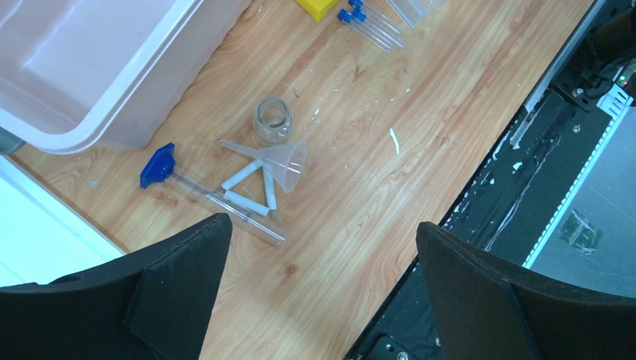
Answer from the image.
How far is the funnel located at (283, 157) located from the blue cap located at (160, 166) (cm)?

13.1 cm

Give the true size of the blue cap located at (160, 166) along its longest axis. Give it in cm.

5.6 cm

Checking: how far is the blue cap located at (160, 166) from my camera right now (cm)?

33.9 cm

